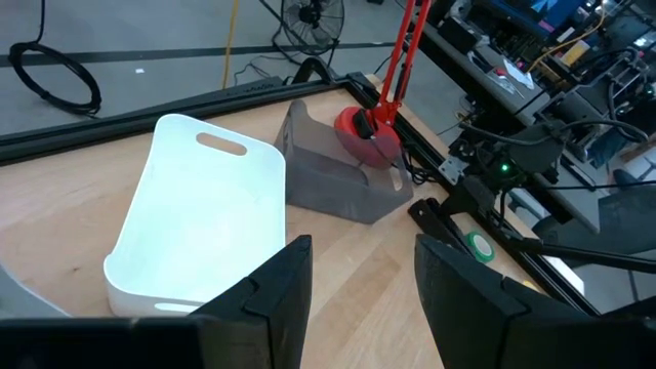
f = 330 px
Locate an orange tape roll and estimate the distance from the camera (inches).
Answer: I don't see an orange tape roll.
Depth reading at the white bin at pixel <200, 219>? Roughly is fine.
Answer: Its depth is about 12 inches.
